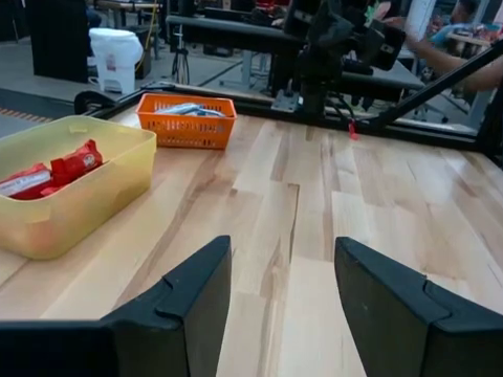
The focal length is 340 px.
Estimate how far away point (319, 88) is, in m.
0.688
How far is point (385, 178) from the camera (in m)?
0.526
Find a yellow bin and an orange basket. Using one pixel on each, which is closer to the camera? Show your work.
Yellow bin: pixel (39, 226), depth ≈ 27.1 cm
Orange basket: pixel (186, 131), depth ≈ 52.1 cm
Depths: 27.1 < 52.1
Closer to the camera: yellow bin
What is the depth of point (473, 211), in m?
0.463
